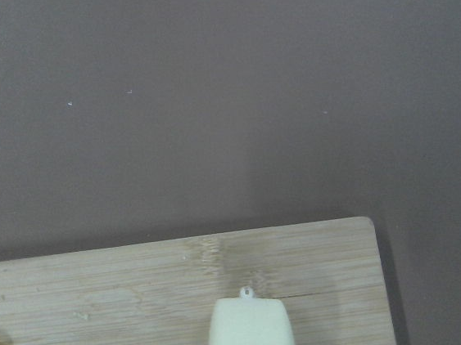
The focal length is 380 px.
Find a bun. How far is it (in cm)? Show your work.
Position in the image: (250, 325)
Opposite edges: (211, 315), (288, 315)
Size in the image = 288 - 211 = 77 px
True size ≈ 3.2 cm
Depth = focal length · true size / size in the image = 380 · 3.2 / 77 = 15.8 cm
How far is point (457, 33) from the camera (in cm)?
22.6
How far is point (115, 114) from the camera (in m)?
0.224
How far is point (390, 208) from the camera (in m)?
0.212
